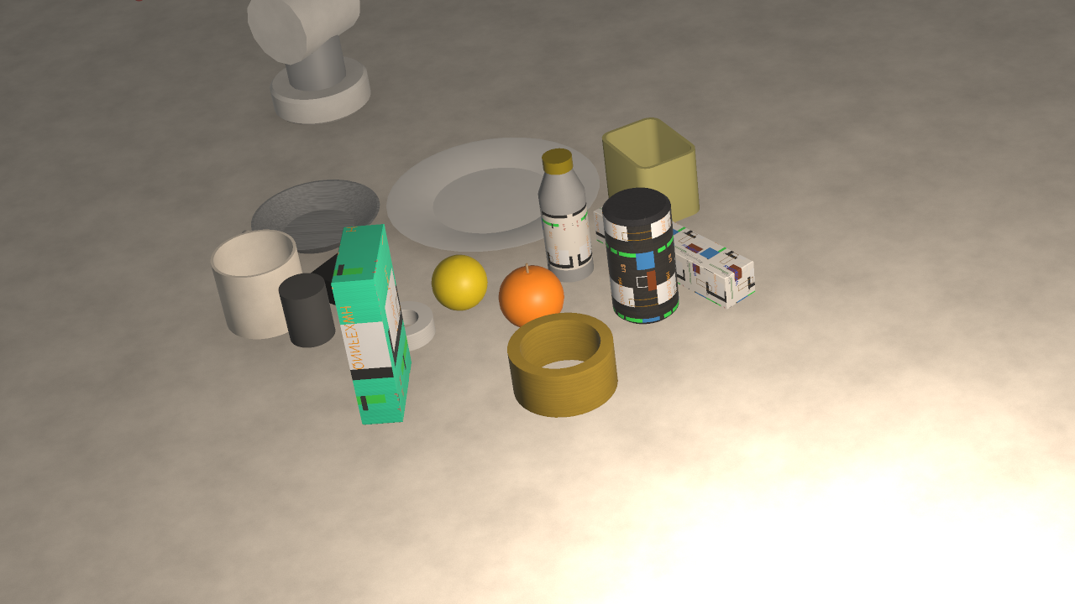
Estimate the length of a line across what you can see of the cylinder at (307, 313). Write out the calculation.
Actual size ≈ 7.3 cm
Endpoints: (298, 274), (316, 345)
Size in pixels = √((316 − 298)² + (345 − 274)²) = 73 px
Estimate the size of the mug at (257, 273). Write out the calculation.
Actual size ≈ 11.8 cm
Endpoints: (247, 230), (272, 336)
Size in pixels = √((272 − 247)² + (336 − 230)²) = 109 px
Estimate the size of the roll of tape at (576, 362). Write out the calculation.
Actual size ≈ 9.7 cm
Endpoints: (510, 371), (614, 358)
Size in pixels = √((614 − 510)² + (371 − 358)²) = 105 px
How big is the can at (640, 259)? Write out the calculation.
Actual size ≈ 13.3 cm
Endpoints: (634, 188), (646, 323)
Size in pixels = √((646 − 634)² + (323 − 188)²) = 136 px
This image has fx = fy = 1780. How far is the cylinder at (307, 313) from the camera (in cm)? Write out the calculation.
Depth = focal length × actual size / size in pixels = 1780 × 7.3 / 73 = 178.0 cm
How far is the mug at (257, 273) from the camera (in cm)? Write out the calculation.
Depth = focal length × actual size / size in pixels = 1780 × 11.8 / 109 = 192.7 cm
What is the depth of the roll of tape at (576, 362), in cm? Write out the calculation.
Depth = focal length × actual size / size in pixels = 1780 × 9.7 / 105 = 164.4 cm
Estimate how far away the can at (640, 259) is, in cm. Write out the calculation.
Depth = focal length × actual size / size in pixels = 1780 × 13.3 / 136 = 174.1 cm
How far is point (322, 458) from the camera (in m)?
1.631
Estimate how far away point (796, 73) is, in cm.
212.4
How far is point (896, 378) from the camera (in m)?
1.629
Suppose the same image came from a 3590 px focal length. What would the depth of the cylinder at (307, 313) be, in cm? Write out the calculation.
Depth = focal length × actual size / size in pixels = 3590 × 7.3 / 73 = 359.0 cm
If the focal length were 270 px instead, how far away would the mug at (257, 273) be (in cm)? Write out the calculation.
Depth = focal length × actual size / size in pixels = 270 × 11.8 / 109 = 29.2 cm
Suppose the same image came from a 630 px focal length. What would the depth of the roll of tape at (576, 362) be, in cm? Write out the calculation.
Depth = focal length × actual size / size in pixels = 630 × 9.7 / 105 = 58.2 cm
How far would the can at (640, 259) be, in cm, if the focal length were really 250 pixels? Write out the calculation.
Depth = focal length × actual size / size in pixels = 250 × 13.3 / 136 = 24.4 cm
